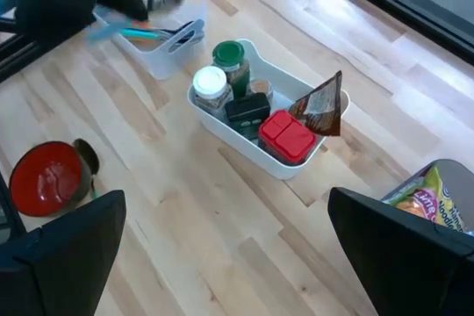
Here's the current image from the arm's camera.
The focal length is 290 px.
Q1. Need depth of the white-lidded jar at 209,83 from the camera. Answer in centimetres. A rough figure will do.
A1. 37 centimetres

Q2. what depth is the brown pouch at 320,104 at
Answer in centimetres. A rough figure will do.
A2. 37 centimetres

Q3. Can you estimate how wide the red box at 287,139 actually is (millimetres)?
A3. 67 millimetres

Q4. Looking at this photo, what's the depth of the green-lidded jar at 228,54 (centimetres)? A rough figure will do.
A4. 39 centimetres

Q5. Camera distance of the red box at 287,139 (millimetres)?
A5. 356 millimetres

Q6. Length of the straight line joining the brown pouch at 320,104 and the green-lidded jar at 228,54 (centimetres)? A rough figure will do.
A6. 14 centimetres

